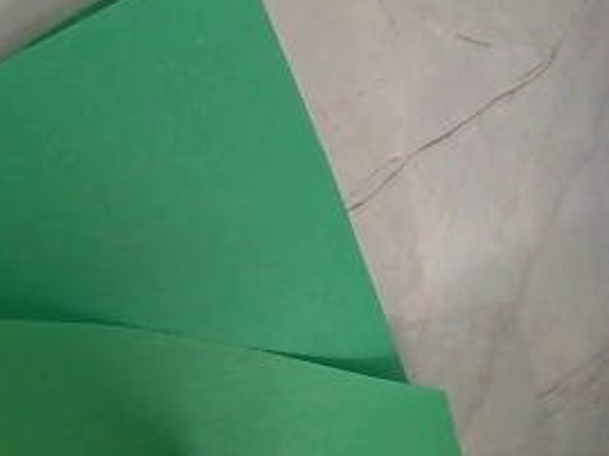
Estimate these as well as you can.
what's the real distance the spot at 585,427 to the spot at 118,37
(in inches) A rough figure will do. Say it as you would aloud. Four inches.
what's the real distance the spot at 470,402 to the spot at 10,434
(in inches) A rough figure will do. Say it as you would aloud. Three inches.
what's the real distance the spot at 580,366 to the spot at 258,380
(in inches) A rough figure will do. Say it as you would aloud. Three inches.
depth from camera for the spot at 10,434
(in inches) A rough figure will do. Say it as you would aloud. Three inches.
